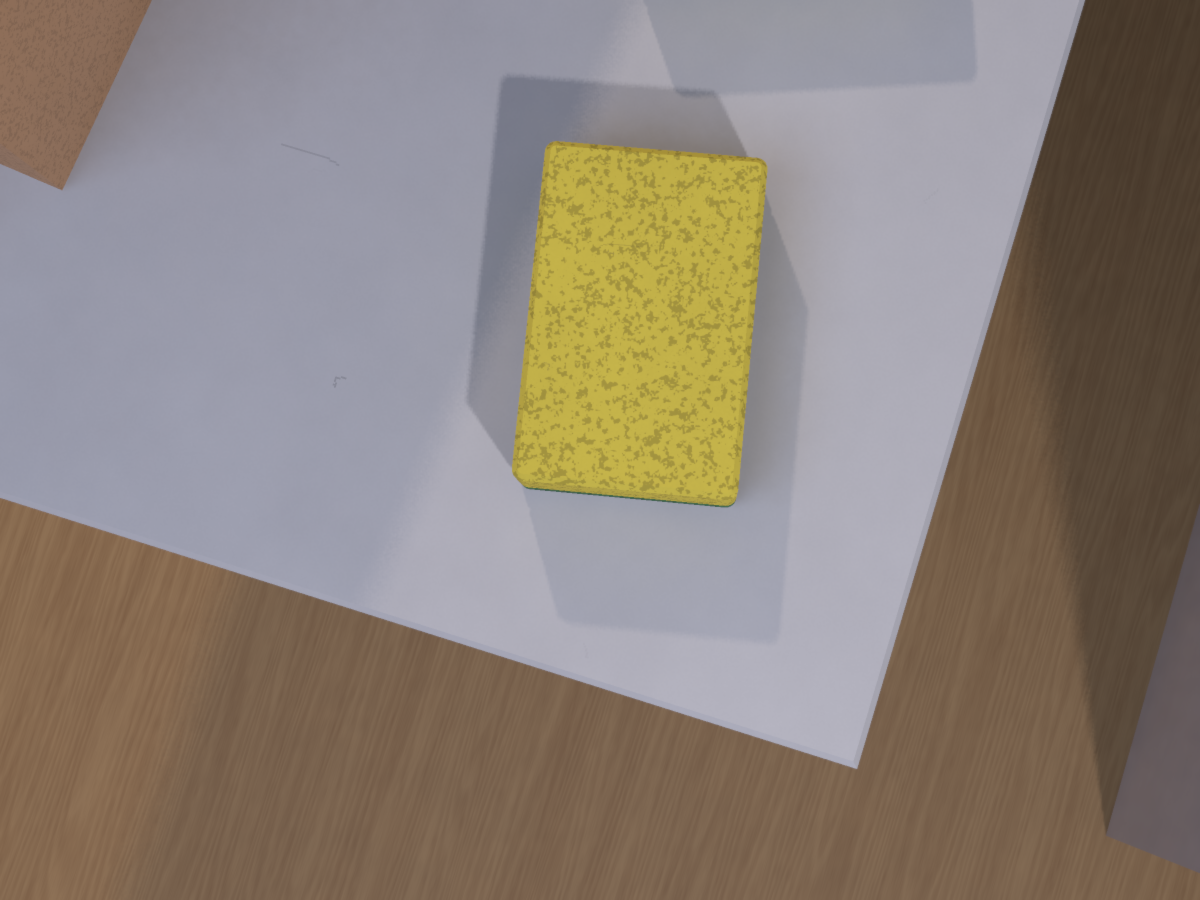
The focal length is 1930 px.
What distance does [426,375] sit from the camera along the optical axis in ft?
2.09

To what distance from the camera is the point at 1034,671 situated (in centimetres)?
141.3

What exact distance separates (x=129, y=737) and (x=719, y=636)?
0.92 meters

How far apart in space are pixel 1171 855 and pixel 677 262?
0.76 meters

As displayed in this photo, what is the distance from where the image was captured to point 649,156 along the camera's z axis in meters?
0.61

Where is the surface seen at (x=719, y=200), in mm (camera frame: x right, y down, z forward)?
(38, -78, 607)

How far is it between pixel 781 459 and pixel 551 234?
10.5cm

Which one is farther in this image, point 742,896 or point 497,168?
point 742,896

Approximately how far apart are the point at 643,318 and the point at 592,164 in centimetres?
5.2

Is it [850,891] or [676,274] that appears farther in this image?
[850,891]

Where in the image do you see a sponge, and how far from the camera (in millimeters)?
(640, 324), 604 millimeters

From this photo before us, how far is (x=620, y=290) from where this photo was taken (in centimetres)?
60.6

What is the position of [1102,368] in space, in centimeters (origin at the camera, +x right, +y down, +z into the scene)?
(37.4, -6.1, 143.6)

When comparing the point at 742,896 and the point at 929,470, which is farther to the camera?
the point at 742,896

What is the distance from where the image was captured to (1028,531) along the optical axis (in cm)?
142.5

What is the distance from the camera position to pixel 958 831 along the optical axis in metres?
1.40

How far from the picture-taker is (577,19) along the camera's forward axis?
0.65 metres

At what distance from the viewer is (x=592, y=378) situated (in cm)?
60.3
